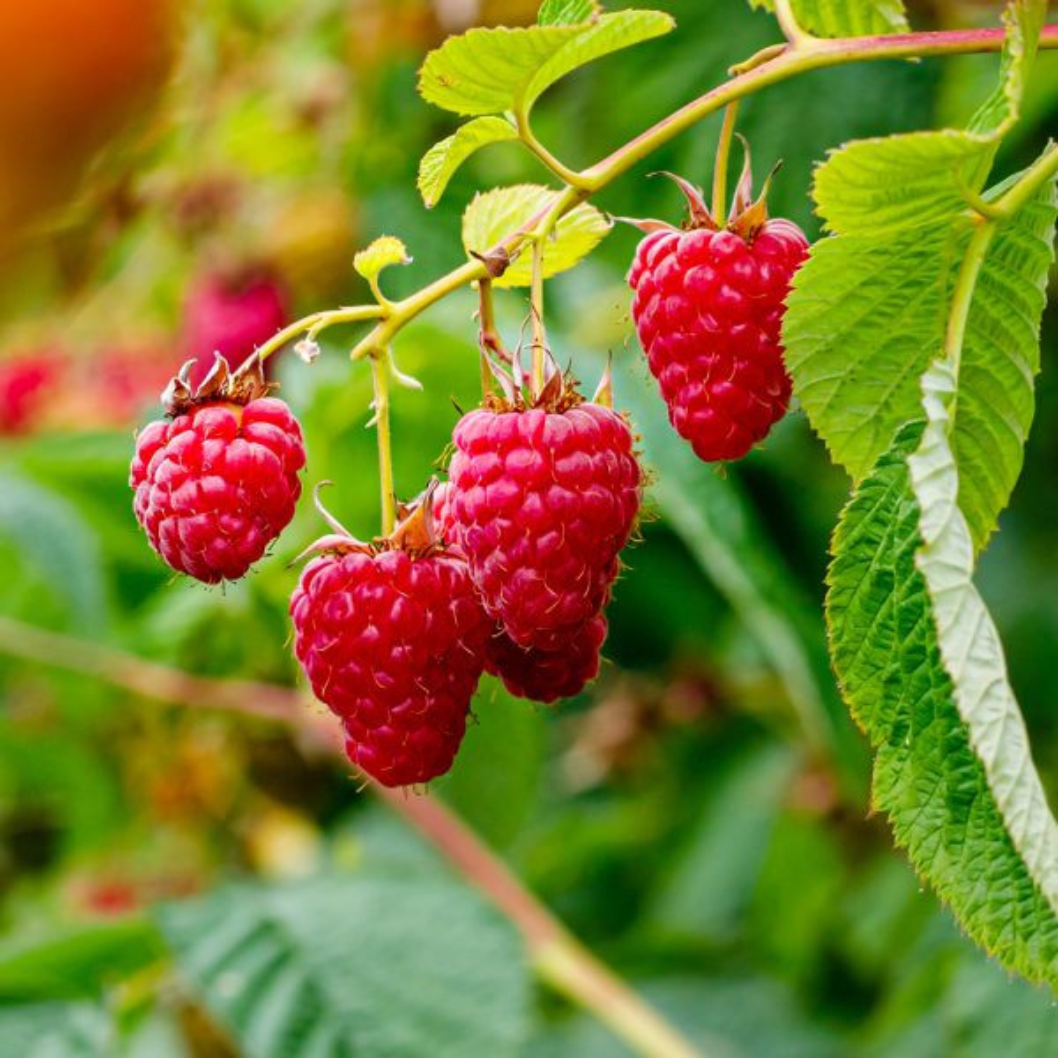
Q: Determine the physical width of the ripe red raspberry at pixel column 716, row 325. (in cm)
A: approximately 1.4 centimeters
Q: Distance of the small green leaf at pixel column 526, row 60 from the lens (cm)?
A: approximately 22.8 centimeters
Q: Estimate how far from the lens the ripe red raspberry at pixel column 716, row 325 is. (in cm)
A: approximately 24.2 centimeters
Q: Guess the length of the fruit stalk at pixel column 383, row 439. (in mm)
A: approximately 17 millimeters
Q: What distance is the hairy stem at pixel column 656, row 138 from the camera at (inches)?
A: approximately 8.8 inches
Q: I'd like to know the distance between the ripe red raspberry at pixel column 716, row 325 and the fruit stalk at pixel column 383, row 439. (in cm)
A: approximately 3.4 centimeters
